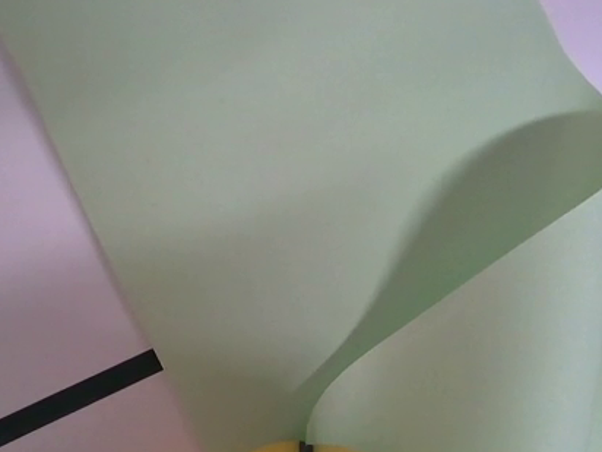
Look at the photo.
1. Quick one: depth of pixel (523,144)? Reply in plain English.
The depth is 5 inches.
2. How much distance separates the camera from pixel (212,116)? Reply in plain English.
About 4 inches.
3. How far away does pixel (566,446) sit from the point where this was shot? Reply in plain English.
Somewhere near 4 inches.
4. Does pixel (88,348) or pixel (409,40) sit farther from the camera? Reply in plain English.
The farther one is pixel (409,40).
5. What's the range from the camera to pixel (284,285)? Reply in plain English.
4 inches or so.
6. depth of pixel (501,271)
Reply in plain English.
Close to 4 inches.
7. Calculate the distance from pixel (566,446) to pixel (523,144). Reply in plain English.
2 inches
